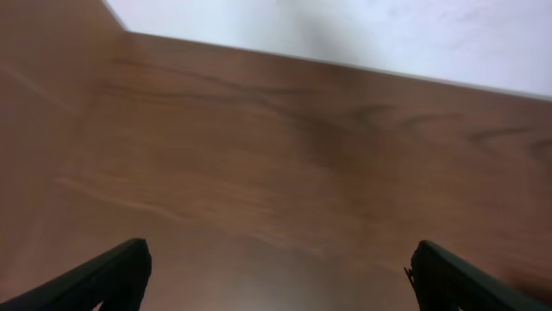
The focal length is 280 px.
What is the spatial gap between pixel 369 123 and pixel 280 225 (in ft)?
0.781

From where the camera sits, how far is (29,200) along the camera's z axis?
0.484m

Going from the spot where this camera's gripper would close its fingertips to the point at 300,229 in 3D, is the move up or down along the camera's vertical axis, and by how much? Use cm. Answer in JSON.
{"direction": "down", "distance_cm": 8.4}

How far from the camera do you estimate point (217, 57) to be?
0.578m

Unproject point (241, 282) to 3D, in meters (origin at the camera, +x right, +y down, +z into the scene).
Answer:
(-0.056, 0.196, 0.431)

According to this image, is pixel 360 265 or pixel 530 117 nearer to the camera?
pixel 360 265

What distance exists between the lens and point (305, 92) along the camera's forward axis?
0.535 m

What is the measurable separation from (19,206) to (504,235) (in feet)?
2.587

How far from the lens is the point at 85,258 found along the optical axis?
0.461 metres

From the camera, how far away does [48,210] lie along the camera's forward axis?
0.495 meters

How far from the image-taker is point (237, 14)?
0.493 meters

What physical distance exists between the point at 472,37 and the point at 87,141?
2.238 ft

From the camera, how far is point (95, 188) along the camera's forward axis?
1.646 feet

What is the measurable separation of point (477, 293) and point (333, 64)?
0.534 m

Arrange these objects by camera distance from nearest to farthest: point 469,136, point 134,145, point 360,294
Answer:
1. point 360,294
2. point 469,136
3. point 134,145

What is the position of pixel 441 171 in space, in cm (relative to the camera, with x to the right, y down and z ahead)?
(27.3, 2.6, 46.5)

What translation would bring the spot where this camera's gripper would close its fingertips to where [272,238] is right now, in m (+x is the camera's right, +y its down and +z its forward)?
(-0.008, 0.099, 0.355)

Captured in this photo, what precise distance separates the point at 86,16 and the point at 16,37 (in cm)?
14.0

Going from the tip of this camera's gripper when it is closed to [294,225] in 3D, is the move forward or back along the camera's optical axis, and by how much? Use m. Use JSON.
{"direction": "forward", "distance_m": 0.360}

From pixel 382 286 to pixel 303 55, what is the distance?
16.79 inches

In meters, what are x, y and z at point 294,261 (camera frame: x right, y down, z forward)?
(0.026, 0.164, 0.436)

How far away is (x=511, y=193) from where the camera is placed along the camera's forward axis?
1.459ft

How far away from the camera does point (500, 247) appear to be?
16.55 inches

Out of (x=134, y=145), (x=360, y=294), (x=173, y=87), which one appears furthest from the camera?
(x=173, y=87)

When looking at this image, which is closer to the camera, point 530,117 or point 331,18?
point 331,18

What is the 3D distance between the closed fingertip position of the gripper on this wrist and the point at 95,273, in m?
0.052

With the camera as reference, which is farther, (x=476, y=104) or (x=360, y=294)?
(x=476, y=104)
